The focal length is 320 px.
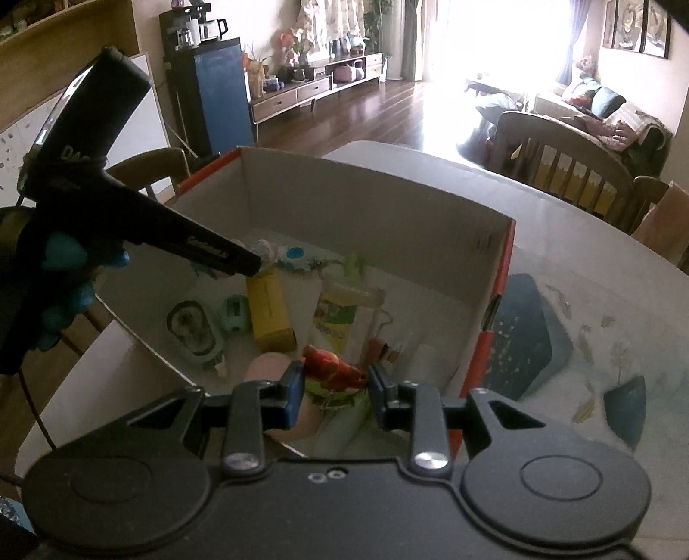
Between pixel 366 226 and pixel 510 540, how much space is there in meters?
0.286

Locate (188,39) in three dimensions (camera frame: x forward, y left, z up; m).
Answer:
(1.474, 1.010, 1.724)

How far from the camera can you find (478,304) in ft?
0.932

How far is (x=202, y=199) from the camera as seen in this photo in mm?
290

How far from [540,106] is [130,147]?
2.784 m

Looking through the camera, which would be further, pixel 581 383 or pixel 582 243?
pixel 582 243

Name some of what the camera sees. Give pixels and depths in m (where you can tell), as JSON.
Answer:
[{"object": "small red toy", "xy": [332, 366]}, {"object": "pale green case", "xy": [192, 330], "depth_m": 0.276}, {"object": "box", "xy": [375, 203], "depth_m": 0.278}, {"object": "yellow block", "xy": [269, 308], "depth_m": 0.261}, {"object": "blue-patterned cloth", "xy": [534, 340], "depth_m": 0.270}, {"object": "pale table", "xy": [581, 241], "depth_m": 0.366}]

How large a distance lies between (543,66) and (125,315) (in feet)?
16.194

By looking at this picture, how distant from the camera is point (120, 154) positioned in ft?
4.441

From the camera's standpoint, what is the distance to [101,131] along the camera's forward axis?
114mm

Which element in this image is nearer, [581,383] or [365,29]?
[581,383]

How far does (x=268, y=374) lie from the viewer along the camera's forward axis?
23.4 centimetres

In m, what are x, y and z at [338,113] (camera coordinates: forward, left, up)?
(2.789, -0.005, 1.773)

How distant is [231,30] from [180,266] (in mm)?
2689

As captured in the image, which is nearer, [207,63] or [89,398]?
[89,398]

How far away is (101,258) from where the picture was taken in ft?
0.449

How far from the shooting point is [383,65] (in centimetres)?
346.0

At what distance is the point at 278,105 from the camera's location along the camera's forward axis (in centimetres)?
230.1
